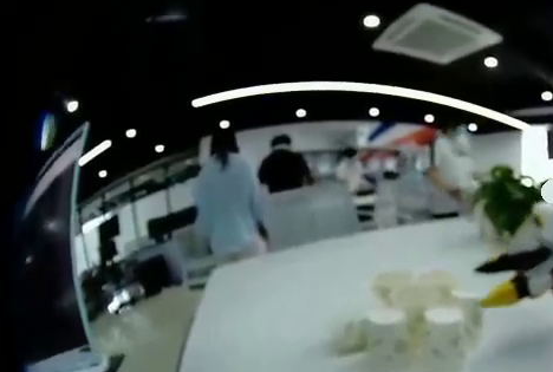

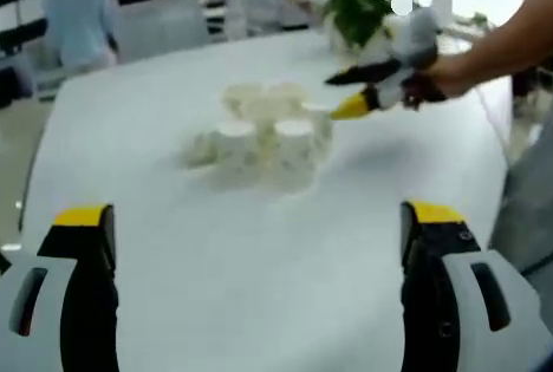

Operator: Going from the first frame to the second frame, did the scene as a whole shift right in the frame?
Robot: no
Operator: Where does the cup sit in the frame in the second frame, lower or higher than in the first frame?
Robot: higher
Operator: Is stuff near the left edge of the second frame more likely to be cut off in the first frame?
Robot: no
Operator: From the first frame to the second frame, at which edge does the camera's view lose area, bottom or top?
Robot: top
